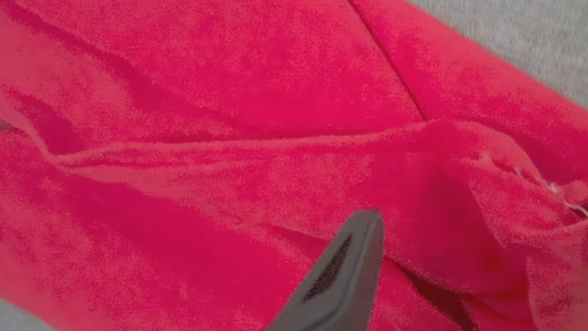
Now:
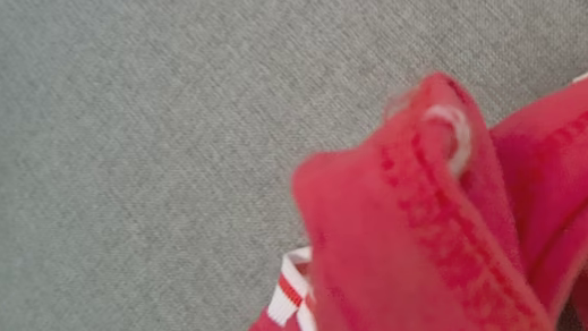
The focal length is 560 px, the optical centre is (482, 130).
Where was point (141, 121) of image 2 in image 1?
out of view
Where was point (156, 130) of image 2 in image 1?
out of view
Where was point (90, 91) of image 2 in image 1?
out of view
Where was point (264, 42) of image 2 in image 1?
out of view
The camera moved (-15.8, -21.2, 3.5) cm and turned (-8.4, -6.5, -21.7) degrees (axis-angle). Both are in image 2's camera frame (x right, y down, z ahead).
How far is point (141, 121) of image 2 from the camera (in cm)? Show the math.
In image 1: out of view, so can't triangulate
Depth ≈ 18.0 cm
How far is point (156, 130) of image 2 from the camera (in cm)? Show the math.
In image 1: out of view, so can't triangulate
Depth ≈ 17.8 cm
